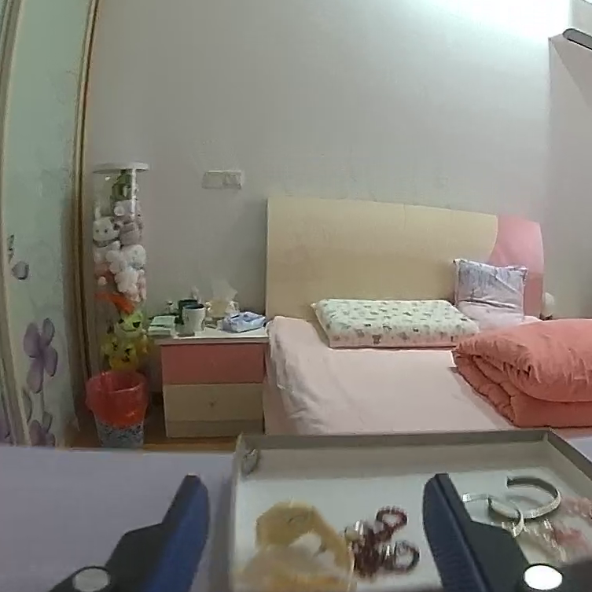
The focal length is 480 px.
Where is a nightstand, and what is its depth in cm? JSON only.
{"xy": [211, 371], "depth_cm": 196.4}
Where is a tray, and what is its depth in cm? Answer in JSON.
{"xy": [351, 478], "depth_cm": 43.6}
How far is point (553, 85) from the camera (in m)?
2.178
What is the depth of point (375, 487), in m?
0.423
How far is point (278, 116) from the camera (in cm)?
203.1
